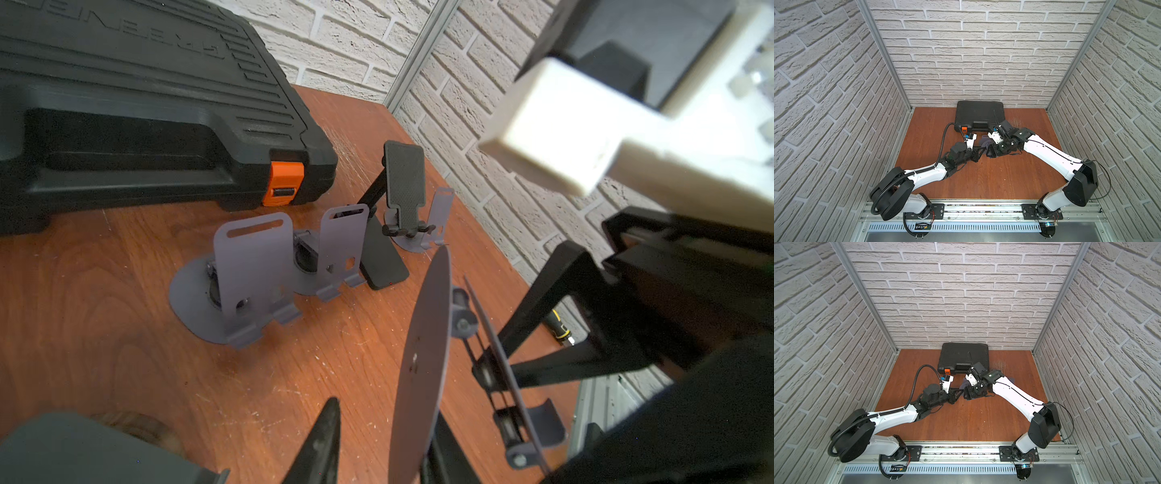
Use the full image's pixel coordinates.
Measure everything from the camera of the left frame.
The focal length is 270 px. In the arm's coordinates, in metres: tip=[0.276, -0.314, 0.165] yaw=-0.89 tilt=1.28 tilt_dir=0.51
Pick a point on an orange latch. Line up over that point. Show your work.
Orange latch: at (285, 183)
Where the gripper would land: (381, 403)
Error right in the picture: about -0.059 m
Error up in the picture: about 0.214 m
Picture right, in the arm's axes = (cos(yaw), sin(yaw)) = (cos(-0.89), sin(-0.89)) = (0.629, -0.777)
Picture up, in the arm's axes = (-sin(yaw), cos(yaw)) = (0.777, 0.629)
Move = error right * picture right + error up * picture up = -0.059 * (0.629, -0.777) + 0.214 * (0.777, 0.629) = (0.129, 0.180) m
New position = tip + move = (0.276, -0.314) + (0.129, 0.180) = (0.405, -0.134) m
Length of the move = sqrt(0.129^2 + 0.180^2) = 0.221 m
Already lined up (within 0.02 m)? 0.221 >= 0.02, so no
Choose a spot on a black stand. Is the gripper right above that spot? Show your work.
Black stand: at (398, 188)
Where the gripper would land: (381, 403)
Error right in the picture: about 0.050 m
Error up in the picture: about 0.222 m
Picture right, in the arm's axes = (cos(yaw), sin(yaw)) = (cos(-0.89), sin(-0.89)) = (0.629, -0.777)
Picture up, in the arm's axes = (-sin(yaw), cos(yaw)) = (0.777, 0.629)
Move = error right * picture right + error up * picture up = 0.050 * (0.629, -0.777) + 0.222 * (0.777, 0.629) = (0.204, 0.101) m
New position = tip + move = (0.276, -0.314) + (0.204, 0.101) = (0.480, -0.213) m
Length of the move = sqrt(0.204^2 + 0.101^2) = 0.228 m
Lined up (within 0.02 m)? 0.228 >= 0.02, so no
